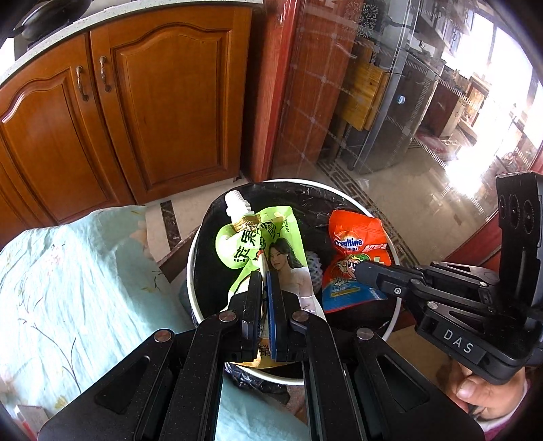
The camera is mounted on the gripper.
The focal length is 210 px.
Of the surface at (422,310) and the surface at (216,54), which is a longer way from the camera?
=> That's the surface at (216,54).
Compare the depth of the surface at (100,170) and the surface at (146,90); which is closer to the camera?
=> Closer: the surface at (146,90)
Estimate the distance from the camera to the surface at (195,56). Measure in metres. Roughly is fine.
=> It's 0.42 m away.
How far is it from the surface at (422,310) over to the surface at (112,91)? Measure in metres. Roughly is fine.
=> approx 0.69 m
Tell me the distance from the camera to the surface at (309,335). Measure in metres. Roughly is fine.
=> Maybe 0.07 m.
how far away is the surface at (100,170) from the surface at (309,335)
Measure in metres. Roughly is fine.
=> Best guess: 0.75 m.
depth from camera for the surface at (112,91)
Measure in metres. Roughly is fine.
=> Approximately 0.37 m.
